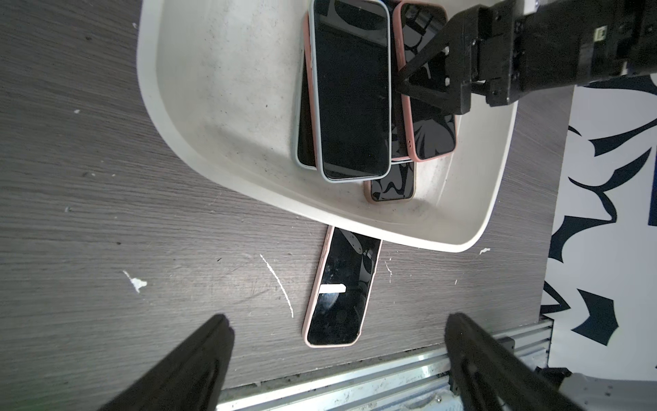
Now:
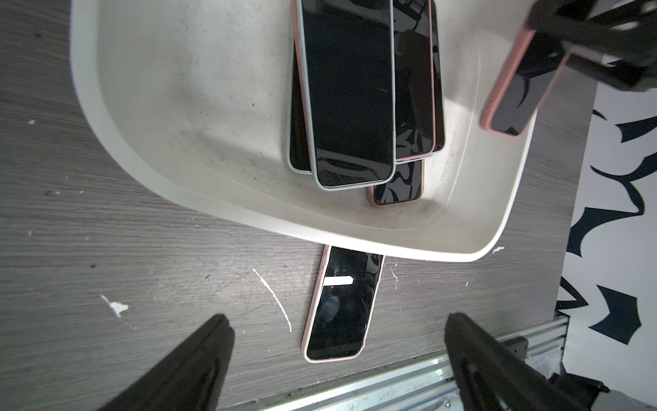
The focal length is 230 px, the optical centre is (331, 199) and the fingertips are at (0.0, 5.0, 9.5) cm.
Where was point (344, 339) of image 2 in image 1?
[342, 326]
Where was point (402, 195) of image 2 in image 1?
[396, 195]
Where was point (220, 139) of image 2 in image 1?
[236, 135]
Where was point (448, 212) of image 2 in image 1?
[438, 211]
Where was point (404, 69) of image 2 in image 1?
[399, 82]
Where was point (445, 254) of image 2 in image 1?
[435, 244]
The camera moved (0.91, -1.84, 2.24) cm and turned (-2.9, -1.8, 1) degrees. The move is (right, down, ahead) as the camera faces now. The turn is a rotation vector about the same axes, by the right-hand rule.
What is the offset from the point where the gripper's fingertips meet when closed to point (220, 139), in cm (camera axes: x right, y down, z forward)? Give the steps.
In image 1: (236, 135)
Lens distortion: small
Without the rotation = (236, 135) rotated by (2.9, 1.8, -1) degrees = (242, 125)
Disparity in x = 242 - 220 = 22 px
Pixels from centre = 242 - 331 = -89 px
Depth = (focal length × move right - pixels from centre × move ahead) / disparity = (230 × 0.91 - (-89) × 2.24) / 22 = (209.3 - (-199.36)) / 22 = 408.66 / 22 = 18.6 cm
Right of the camera ≈ -9.0 cm
Down from the camera ≈ -4.5 cm
From the fingertips = (right, down, depth) - fingertips = (-9.0, -4.5, 18.6) - (0.0, 5.0, 9.5) = (-9.0, -9.5, 9.1) cm
If I closed now, would that point be between the fingertips? no
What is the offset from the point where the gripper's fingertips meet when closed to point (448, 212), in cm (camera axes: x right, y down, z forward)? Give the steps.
In image 1: (438, 211)
Lens distortion: small
Without the rotation = (438, 211) rotated by (2.9, 1.8, -1) degrees = (447, 197)
Disparity in y = 197 - 212 = -15 px
Pixels from centre = 197 - 199 = -2 px
Depth = (focal length × move down - pixels from centre × move ahead) / disparity = (230 × (-1.84) - (-2) × 2.24) / (-15) = (-423.2 - (-4.48)) / (-15) = -418.72 / (-15) = 27.9 cm
Right of the camera = (x - centre x) × depth / focal length = (448 - 331) × 27.9 / 230 = 14.2 cm
Down from the camera = (y - centre y) × depth / focal length = (212 - 199) × 27.9 / 230 = 1.6 cm
From the fingertips = (right, down, depth) - fingertips = (14.2, 1.6, 27.9) - (0.0, 5.0, 9.5) = (14.2, -3.4, 18.4) cm
If I closed now, would that point be between the fingertips? no
